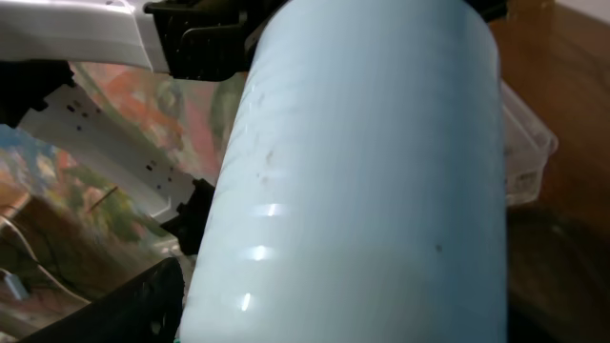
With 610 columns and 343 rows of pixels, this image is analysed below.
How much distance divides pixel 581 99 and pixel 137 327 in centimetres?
66.5

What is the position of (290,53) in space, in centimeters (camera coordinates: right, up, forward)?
(-0.3, 3.1, 8.2)

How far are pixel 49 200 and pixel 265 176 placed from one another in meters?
1.672

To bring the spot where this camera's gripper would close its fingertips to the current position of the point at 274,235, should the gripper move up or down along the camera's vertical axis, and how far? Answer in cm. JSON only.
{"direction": "up", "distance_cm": 2.1}

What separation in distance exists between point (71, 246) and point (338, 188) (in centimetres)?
188.4

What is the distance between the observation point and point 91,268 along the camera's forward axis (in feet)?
5.056

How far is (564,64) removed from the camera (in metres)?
0.570

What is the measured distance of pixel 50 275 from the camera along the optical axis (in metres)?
1.396

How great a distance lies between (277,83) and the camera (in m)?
0.080

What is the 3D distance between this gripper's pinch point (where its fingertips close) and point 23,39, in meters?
0.321

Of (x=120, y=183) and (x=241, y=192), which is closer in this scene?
(x=241, y=192)

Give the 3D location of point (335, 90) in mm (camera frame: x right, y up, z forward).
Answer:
(8, 18, 71)

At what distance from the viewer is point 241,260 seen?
0.216 feet

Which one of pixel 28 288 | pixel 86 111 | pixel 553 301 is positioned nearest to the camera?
pixel 553 301

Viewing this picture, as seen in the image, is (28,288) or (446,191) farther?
(28,288)

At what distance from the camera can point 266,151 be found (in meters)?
0.074

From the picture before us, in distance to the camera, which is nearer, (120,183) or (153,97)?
(120,183)

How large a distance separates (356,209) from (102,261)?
1886 mm

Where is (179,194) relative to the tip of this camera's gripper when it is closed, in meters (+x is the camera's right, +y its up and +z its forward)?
(-0.170, 0.000, 0.333)

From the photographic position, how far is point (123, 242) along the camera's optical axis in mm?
1494

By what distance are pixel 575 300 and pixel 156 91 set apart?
1.080m

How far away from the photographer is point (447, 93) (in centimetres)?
7.2

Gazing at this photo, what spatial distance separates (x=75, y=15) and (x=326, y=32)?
0.861 ft

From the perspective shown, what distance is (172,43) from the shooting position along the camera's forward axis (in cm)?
23.5

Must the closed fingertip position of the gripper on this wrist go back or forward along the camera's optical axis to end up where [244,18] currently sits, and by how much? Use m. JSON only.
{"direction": "forward", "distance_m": 0.131}

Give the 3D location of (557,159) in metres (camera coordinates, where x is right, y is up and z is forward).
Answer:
(0.362, 0.015, 0.434)

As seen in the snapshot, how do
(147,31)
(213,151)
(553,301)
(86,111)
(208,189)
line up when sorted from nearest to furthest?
1. (147,31)
2. (553,301)
3. (86,111)
4. (208,189)
5. (213,151)
